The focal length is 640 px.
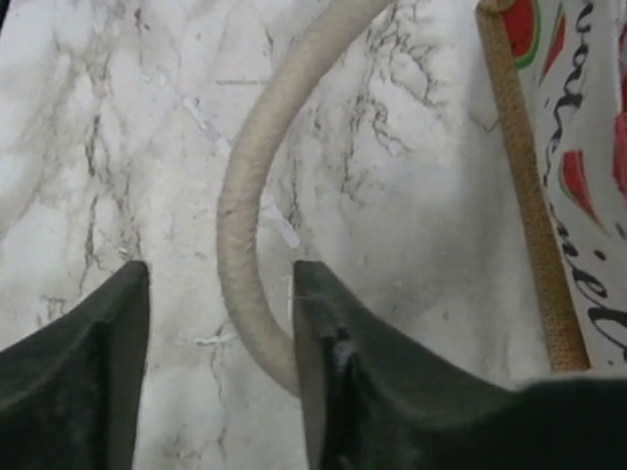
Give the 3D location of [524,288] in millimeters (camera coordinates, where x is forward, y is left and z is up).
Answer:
(273, -87, -22)

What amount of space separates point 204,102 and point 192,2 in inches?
2.18

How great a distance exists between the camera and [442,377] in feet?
0.272

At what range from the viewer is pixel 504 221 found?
10.99 inches

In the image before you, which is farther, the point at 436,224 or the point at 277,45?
the point at 277,45

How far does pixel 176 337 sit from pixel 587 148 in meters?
0.188

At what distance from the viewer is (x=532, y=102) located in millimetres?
271

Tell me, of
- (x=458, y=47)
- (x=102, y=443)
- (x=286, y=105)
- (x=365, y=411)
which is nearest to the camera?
(x=365, y=411)

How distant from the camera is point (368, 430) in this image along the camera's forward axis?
6.5cm

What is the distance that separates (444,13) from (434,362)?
0.246 meters

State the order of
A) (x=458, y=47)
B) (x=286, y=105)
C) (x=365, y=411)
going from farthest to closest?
(x=458, y=47) > (x=286, y=105) > (x=365, y=411)

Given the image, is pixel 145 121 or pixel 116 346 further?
pixel 145 121

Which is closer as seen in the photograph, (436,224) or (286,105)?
(286,105)

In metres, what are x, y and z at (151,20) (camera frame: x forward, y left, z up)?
(0.308, 0.082, 0.109)

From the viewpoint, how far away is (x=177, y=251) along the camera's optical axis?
28.5 cm

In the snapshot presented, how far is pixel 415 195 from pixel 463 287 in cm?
4.4

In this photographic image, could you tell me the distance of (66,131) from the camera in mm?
300

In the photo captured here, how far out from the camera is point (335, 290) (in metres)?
0.123

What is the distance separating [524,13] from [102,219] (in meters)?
0.209

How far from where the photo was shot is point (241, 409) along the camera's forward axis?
0.270m

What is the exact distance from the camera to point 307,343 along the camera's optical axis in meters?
0.114

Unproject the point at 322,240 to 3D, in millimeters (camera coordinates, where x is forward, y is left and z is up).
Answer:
(282, -3, -2)
